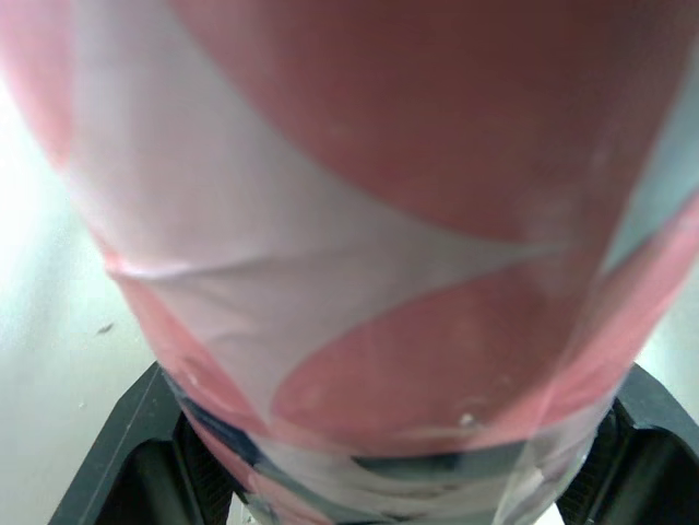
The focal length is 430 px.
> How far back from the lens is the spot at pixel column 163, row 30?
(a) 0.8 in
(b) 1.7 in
(b) 1.7 in
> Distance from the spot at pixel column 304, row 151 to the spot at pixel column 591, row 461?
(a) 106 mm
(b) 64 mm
(b) 64 mm
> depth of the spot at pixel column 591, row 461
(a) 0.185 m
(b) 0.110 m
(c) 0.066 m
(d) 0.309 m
(c) 0.066 m
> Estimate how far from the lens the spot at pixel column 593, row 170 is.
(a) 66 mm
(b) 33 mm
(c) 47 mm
(c) 47 mm
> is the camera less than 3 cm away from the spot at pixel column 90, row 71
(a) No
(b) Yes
(a) No
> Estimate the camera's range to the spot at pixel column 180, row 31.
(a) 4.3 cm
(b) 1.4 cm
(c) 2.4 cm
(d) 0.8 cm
(a) 4.3 cm
